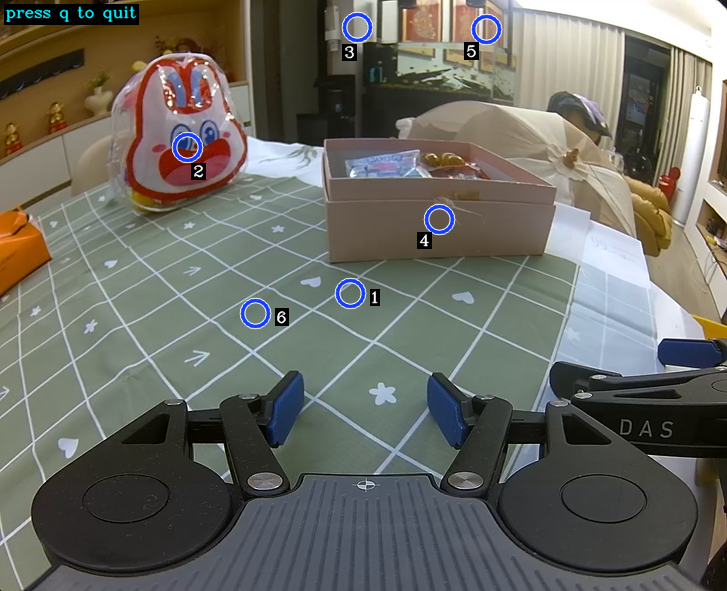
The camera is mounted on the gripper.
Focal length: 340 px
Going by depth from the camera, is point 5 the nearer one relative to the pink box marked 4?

No

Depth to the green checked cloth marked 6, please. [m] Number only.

0.214

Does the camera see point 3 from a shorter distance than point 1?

No

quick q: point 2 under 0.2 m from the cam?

No

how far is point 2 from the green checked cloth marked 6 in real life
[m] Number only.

0.296

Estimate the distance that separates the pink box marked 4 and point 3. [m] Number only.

2.434

